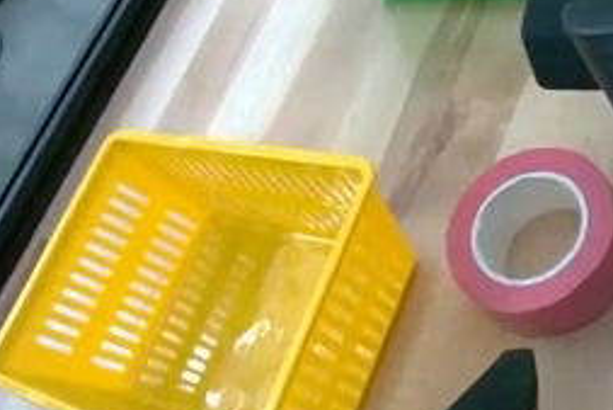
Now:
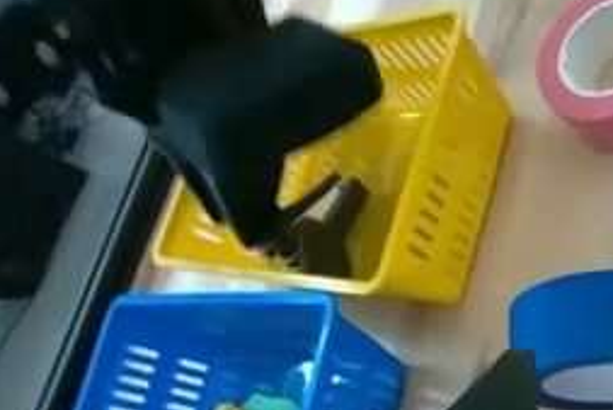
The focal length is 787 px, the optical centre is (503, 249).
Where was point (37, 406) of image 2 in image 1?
out of view
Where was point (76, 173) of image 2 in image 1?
out of view
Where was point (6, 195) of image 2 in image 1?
out of view
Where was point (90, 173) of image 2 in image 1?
out of view
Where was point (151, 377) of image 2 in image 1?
out of view
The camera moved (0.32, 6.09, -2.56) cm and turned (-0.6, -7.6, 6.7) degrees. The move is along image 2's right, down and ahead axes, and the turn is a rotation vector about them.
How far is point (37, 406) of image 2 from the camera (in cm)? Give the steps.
Same point in image 1: out of view, so can't triangulate
Depth by eye ≈ 44.8 cm
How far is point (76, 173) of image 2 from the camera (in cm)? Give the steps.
Same point in image 1: out of view, so can't triangulate
Depth by eye ≈ 263.8 cm
